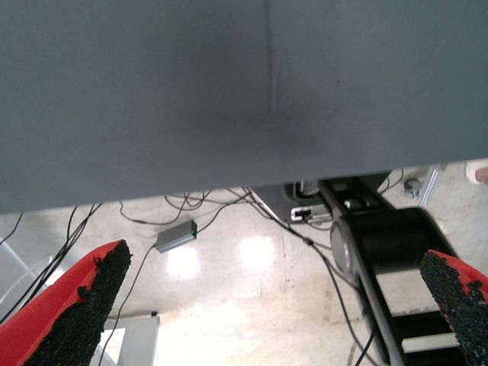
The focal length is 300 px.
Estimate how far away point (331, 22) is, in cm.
18.2
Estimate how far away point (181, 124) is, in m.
0.215
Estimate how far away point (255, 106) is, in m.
0.211
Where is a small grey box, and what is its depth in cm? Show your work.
Position in the image: (178, 237)
Edge pixels: (154, 246), (196, 227)
Size in pixels = sqrt((196 - 154)^2 + (246 - 227)^2) = 46 px
Actual size ≈ 21.9 cm
Distance = focal length * actual size / size in pixels = 300 * 21.9 / 46 = 142.8 cm
